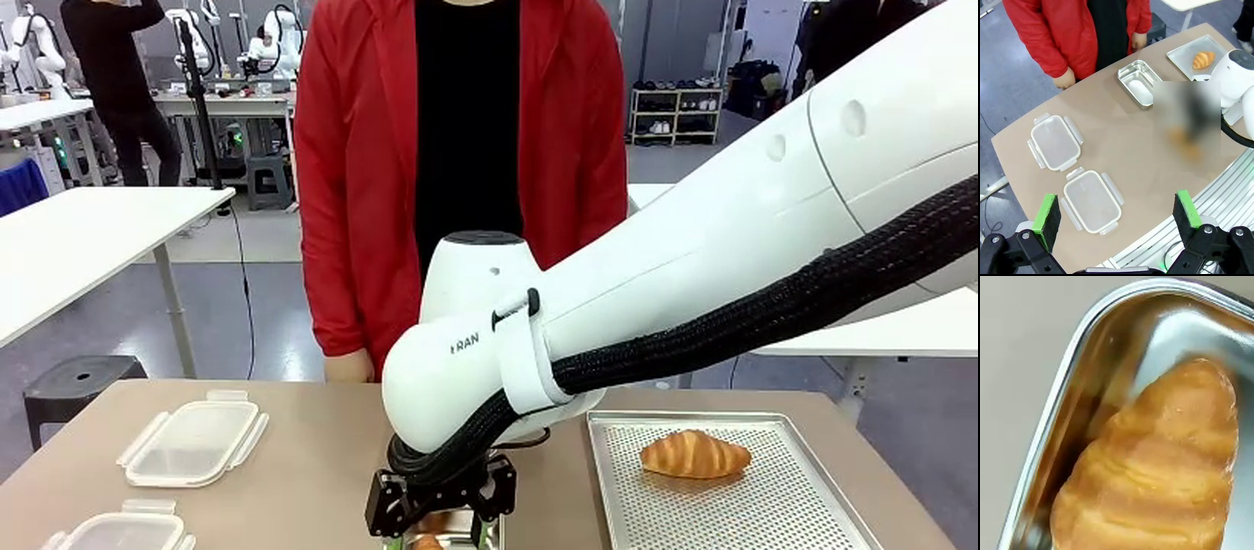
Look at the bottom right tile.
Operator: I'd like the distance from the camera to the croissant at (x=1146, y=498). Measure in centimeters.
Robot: ~16 centimeters.
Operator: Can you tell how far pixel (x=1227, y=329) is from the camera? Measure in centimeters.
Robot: ~17 centimeters.
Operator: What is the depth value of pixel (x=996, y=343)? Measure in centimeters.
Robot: ~20 centimeters.
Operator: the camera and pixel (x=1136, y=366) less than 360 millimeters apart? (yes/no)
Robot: Yes.
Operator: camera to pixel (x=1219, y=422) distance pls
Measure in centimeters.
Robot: ~16 centimeters.
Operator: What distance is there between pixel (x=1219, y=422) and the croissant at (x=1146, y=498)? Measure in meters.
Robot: ~0.04 meters.
